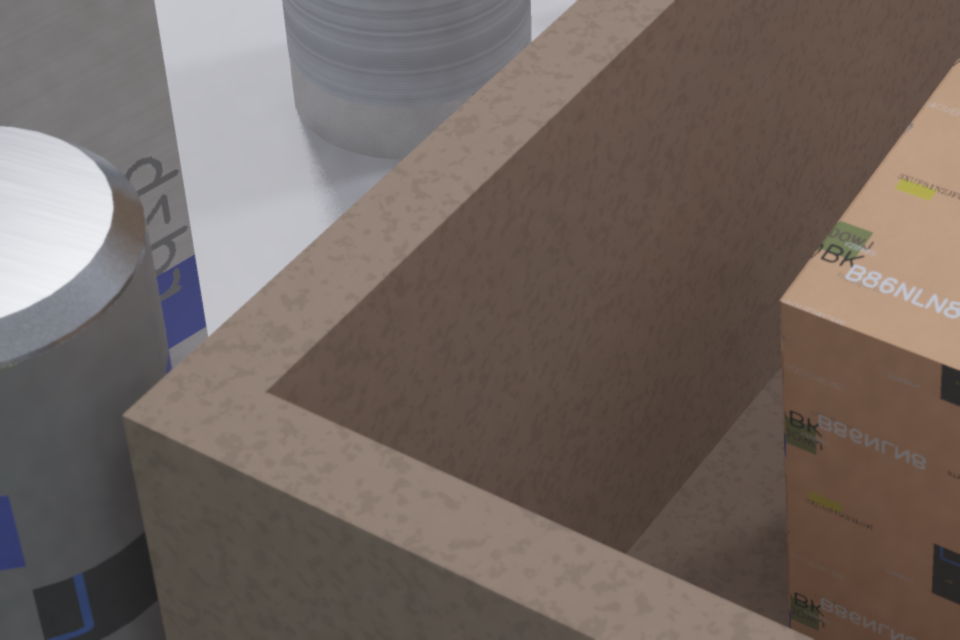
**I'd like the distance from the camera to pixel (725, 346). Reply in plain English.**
Its depth is about 46.0 centimetres.

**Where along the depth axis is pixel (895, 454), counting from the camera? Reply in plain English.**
About 37.7 centimetres from the camera.

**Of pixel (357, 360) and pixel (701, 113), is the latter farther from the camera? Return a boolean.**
true

